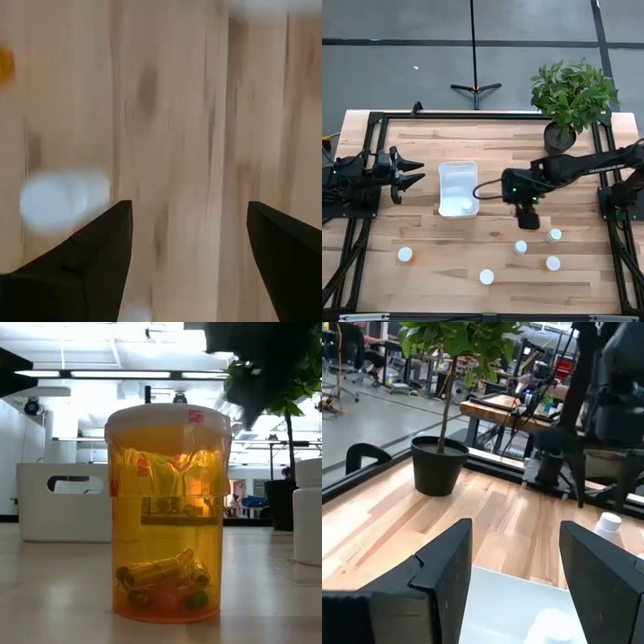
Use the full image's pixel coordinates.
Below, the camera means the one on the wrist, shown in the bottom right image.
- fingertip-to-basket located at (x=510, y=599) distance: 23.0 centimeters
